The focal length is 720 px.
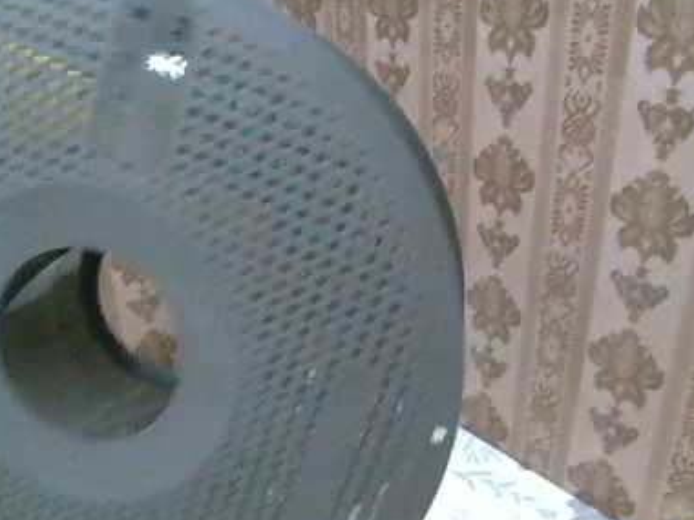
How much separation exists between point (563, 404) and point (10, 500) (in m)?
0.56

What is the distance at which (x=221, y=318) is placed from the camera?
174mm

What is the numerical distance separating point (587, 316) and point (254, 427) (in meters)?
0.50

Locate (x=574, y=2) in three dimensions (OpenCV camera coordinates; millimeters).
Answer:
(169, -191, 551)

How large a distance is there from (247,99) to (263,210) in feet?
0.08

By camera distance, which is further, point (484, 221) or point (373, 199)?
point (484, 221)

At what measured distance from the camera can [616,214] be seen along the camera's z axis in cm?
57.2

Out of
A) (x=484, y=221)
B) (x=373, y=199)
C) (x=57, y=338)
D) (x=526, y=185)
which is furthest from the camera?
(x=484, y=221)

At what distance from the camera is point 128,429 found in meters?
0.19

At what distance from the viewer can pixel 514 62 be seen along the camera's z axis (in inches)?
23.95

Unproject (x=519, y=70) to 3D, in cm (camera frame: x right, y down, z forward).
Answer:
(14.1, -15.5, 60.5)

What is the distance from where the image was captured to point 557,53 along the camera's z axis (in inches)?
22.59

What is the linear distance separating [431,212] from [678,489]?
21.36 inches

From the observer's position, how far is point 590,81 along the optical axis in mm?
558

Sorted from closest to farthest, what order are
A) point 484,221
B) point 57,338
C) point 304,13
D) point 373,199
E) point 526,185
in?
point 373,199, point 57,338, point 526,185, point 484,221, point 304,13

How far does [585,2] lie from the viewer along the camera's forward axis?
0.55 m

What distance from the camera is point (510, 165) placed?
641 mm

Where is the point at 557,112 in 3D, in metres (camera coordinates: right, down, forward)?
(0.168, -0.118, 0.588)

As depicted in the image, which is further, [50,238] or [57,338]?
[57,338]

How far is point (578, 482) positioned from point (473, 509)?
10.3cm

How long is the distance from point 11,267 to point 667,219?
48.6 centimetres

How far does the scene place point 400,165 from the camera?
162mm
